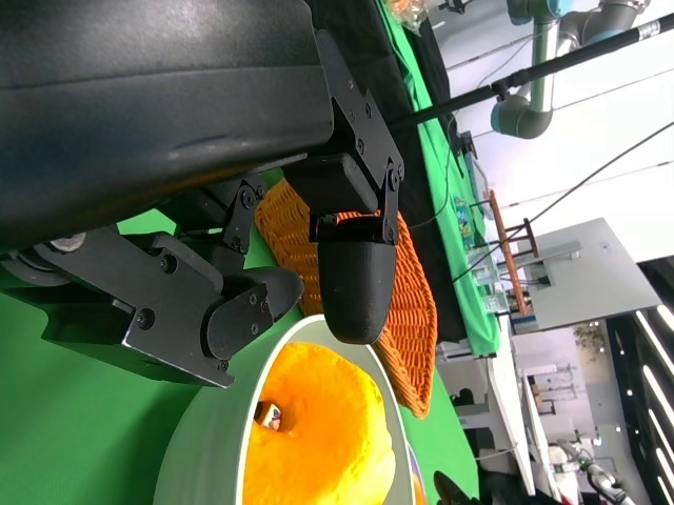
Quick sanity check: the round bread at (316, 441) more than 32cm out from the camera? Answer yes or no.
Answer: no
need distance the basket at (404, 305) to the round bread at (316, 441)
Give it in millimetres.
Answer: 358mm
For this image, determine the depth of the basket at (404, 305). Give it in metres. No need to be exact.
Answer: 0.54m
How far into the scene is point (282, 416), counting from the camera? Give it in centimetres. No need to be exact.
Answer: 21cm
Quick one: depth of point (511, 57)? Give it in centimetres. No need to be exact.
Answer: 175cm
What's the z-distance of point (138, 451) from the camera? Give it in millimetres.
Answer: 219mm
